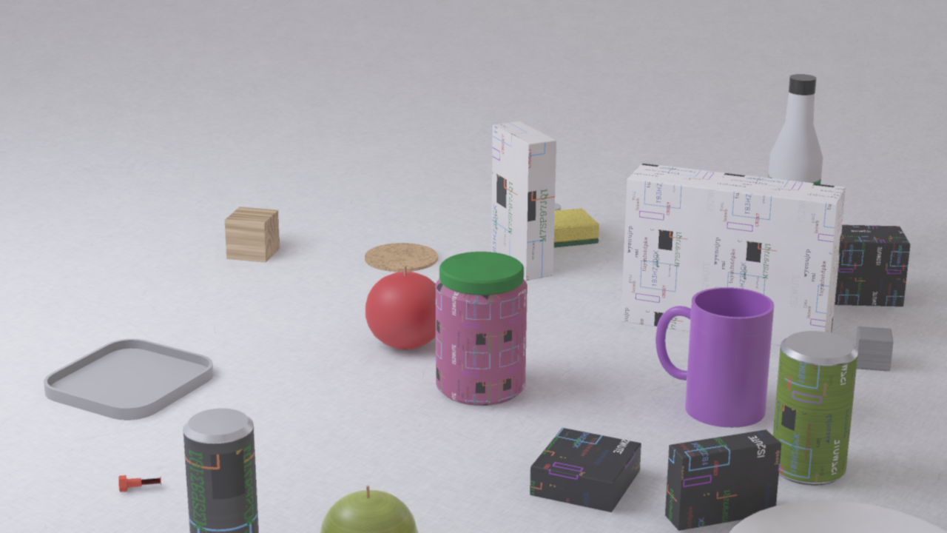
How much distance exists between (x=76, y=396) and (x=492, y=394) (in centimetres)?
39.7

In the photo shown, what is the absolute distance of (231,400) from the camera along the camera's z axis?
1541 millimetres

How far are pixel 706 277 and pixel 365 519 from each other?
23.57 inches

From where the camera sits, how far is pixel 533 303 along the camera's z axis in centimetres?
177.5

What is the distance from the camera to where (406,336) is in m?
1.621

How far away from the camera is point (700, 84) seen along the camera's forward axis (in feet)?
8.757

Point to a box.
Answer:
(730, 244)

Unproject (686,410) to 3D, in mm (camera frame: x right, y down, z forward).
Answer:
(204, 138, 1523)

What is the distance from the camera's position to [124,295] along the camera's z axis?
5.865 ft

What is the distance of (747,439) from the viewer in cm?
132.5

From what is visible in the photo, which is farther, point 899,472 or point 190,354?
point 190,354

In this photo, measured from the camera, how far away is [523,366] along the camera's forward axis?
1.543 m

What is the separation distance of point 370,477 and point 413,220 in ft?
2.216

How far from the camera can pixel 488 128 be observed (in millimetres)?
2419

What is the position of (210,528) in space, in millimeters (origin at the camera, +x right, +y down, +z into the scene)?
(-200, 199, 1209)

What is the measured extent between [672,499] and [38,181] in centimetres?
117.3

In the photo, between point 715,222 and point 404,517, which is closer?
point 404,517
